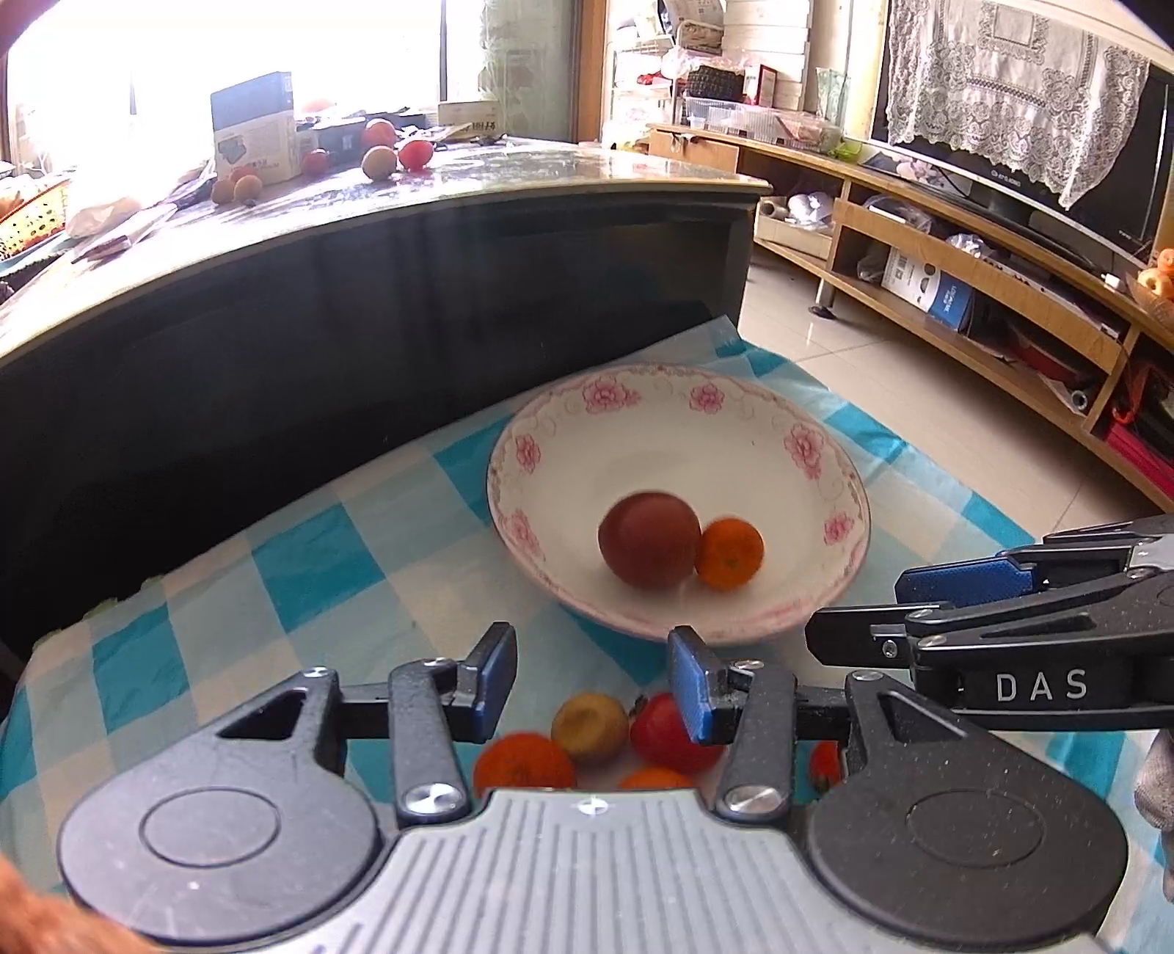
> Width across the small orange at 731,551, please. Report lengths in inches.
The small orange at 731,551 has a width of 1.1 inches.
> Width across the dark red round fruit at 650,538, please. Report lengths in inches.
The dark red round fruit at 650,538 has a width of 1.7 inches.
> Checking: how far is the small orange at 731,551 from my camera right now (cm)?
In camera coordinates, the small orange at 731,551 has a depth of 22.6 centimetres.
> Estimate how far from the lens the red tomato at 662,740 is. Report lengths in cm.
The red tomato at 662,740 lies at roughly 17.5 centimetres from the camera.
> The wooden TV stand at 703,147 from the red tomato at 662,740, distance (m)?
In the real scene, the wooden TV stand at 703,147 and the red tomato at 662,740 are separated by 1.671 metres, point to point.
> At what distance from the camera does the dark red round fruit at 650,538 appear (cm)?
Seen from the camera, the dark red round fruit at 650,538 lies at a depth of 21.5 centimetres.
